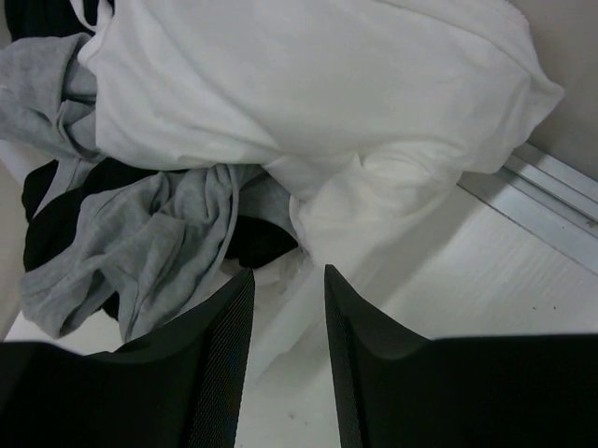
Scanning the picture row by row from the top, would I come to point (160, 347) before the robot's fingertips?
No.
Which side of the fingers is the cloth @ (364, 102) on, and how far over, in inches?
Roughly 1.5 in to the right for the cloth @ (364, 102).
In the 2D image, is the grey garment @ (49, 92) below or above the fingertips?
The grey garment @ (49, 92) appears above the fingertips in the 2D image.
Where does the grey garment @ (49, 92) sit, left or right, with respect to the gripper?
Confirmed: left.
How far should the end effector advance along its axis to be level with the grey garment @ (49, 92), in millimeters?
167 mm or so.
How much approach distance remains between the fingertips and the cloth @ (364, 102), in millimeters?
About 87 mm.
